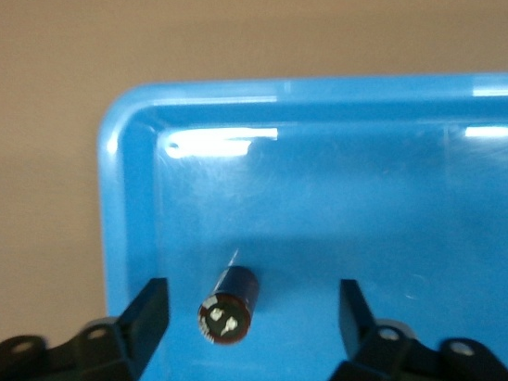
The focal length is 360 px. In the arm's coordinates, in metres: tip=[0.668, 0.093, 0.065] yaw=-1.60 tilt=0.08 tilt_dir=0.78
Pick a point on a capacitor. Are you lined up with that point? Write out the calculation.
Capacitor: at (226, 311)
Where the gripper would land: (266, 260)
Offset right in the image ~ -0.017 m
Offset up in the image ~ -0.012 m
Image right, in the arm's axes = (cos(yaw), sin(yaw)) = (cos(-1.60), sin(-1.60)) = (-0.029, -1.000)
Image up, in the arm's axes = (-sin(yaw), cos(yaw)) = (1.000, -0.029)
Move = offset right * image right + offset up * image up = -0.017 * (-0.029, -1.000) + (-0.012) * (1.000, -0.029) = (-0.012, 0.017) m
Target = tip + move = (0.668, 0.093) + (-0.012, 0.017) = (0.656, 0.110) m
Length of the move = sqrt((-0.012)**2 + 0.017**2) = 0.021 m
Lined up (within 0.02 m)? 0.021 >= 0.02, so no
